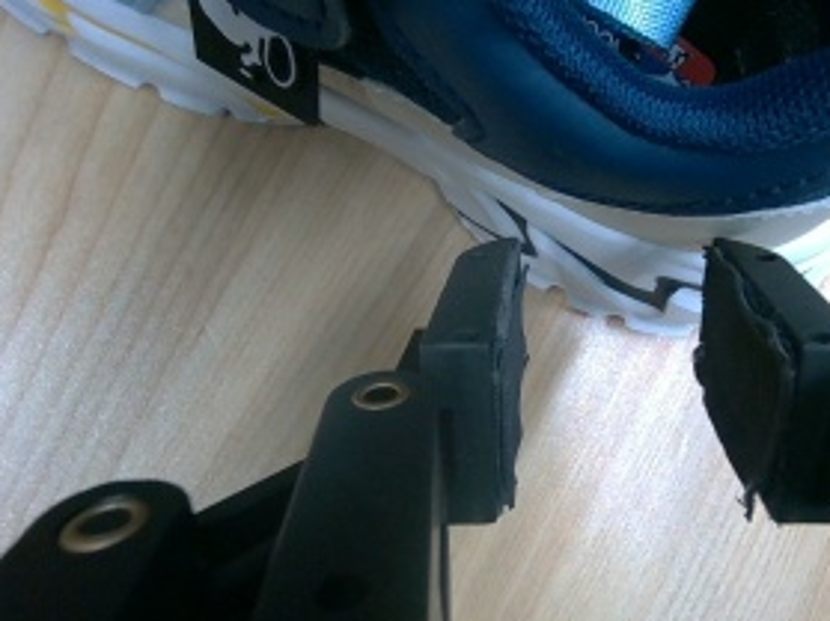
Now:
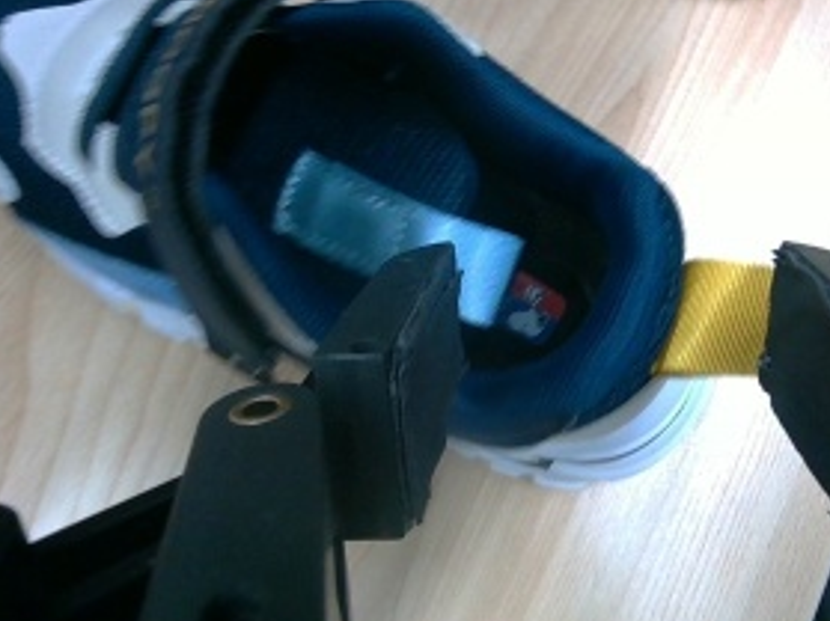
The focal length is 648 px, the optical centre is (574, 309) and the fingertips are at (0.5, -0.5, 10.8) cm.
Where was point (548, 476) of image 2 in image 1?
[642, 320]
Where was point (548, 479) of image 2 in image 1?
[640, 326]
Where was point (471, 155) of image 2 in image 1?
out of view
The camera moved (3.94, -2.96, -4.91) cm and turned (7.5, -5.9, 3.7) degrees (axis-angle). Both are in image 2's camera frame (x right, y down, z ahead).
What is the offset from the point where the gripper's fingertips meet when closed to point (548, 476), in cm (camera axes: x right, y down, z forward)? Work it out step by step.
Match in image 1: (642, 320)
Lens distortion: small
Without the rotation = (642, 320) rotated by (-7.5, 5.9, -3.7) degrees = (715, 400)
Disparity in x = 715 - 548 = 167 px
Pixels from centre = 715 - 574 = 141 px
Depth = (focal length * move right - pixels from centre * move ahead) / disparity = (648 * 3.94 - 141 * (-4.91)) / 167 = (2553.12 - (-692.31)) / 167 = 3245.43 / 167 = 19.4 cm
Right of the camera = (x - centre x) * depth / focal length = (548 - 574) * 19.4 / 648 = -0.8 cm
Down from the camera = (y - centre y) * depth / focal length = (476 - 309) * 19.4 / 648 = 5.0 cm
Offset = (right, down, depth) - fingertips = (-0.8, 5.0, 19.4) - (0.5, -0.5, 10.8) = (-1.3, 5.5, 8.6) cm
Between the fingers? no
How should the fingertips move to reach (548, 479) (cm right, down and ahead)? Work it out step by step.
Match in image 1: (640, 326)
Lens distortion: small
Without the rotation = (640, 326) rotated by (-7.5, 5.9, -3.7) degrees = (713, 406)
Disparity in x = 713 - 548 = 165 px
Pixels from centre = 713 - 574 = 139 px
Depth = (focal length * move right - pixels from centre * move ahead) / disparity = (648 * 3.94 - 139 * (-4.91)) / 165 = (2553.12 - (-682.49)) / 165 = 3235.61 / 165 = 19.6 cm
Right of the camera = (x - centre x) * depth / focal length = (548 - 574) * 19.6 / 648 = -0.8 cm
Down from the camera = (y - centre y) * depth / focal length = (479 - 309) * 19.6 / 648 = 5.1 cm
Offset = (right, down, depth) - fingertips = (-0.8, 5.1, 19.6) - (0.5, -0.5, 10.8) = (-1.3, 5.6, 8.8) cm
Between the fingers? no
